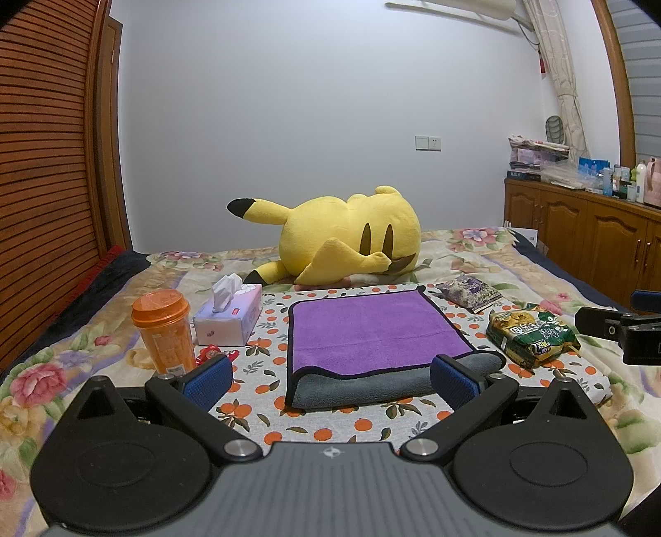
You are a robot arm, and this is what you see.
Let me know the depth of the spot at pixel 595,237. (in meters) Round it. 1.1
From the camera, how far is the spot at pixel 315,22, in meters? Round it. 1.4
When you look at this photo, can you tell me which of the two, the spot at pixel 306,314 or the spot at pixel 169,51, is positioned farther away from the camera that took it? spot at pixel 169,51
depth of the spot at pixel 170,161
(in meters) Round it. 1.6
How far back from the lens is the spot at pixel 358,90, in meters? Round it. 1.6
